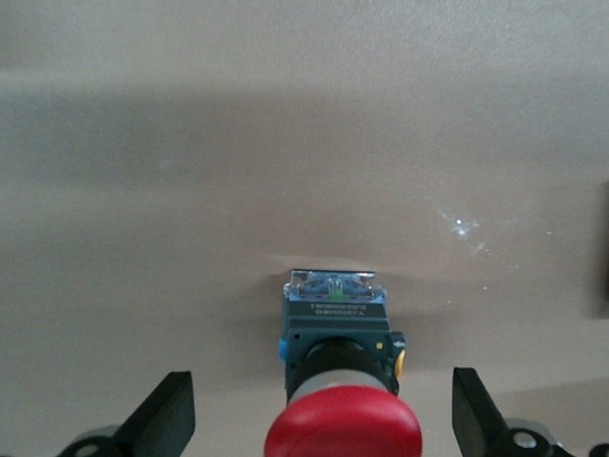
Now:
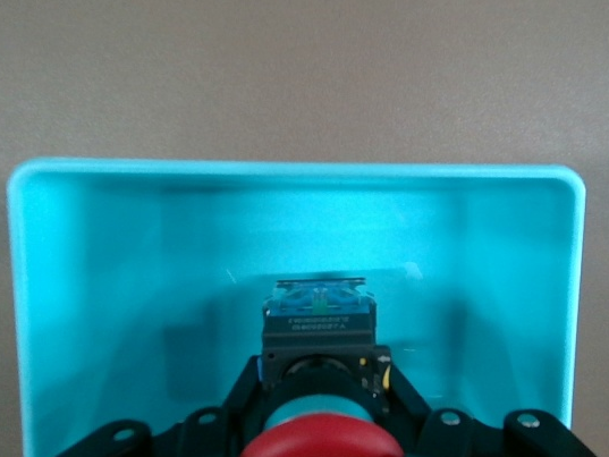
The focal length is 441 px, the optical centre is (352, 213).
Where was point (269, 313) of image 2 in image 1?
moved
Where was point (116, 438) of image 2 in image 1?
on the gripper
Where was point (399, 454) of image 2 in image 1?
on the gripper
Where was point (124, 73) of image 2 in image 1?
out of view
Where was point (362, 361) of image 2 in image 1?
moved
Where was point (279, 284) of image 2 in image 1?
moved
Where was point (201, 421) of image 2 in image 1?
on the gripper
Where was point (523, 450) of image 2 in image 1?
on the gripper
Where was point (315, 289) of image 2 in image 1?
moved
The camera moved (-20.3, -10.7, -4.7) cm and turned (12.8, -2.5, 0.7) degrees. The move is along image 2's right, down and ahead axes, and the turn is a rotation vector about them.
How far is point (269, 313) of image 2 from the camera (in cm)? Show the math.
In image 1: it moved, so can't triangulate
Depth by eye ≈ 13.2 cm
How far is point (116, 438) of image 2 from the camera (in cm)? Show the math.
In image 1: it moves with the camera, so can't triangulate
Depth by eye ≈ 10.5 cm
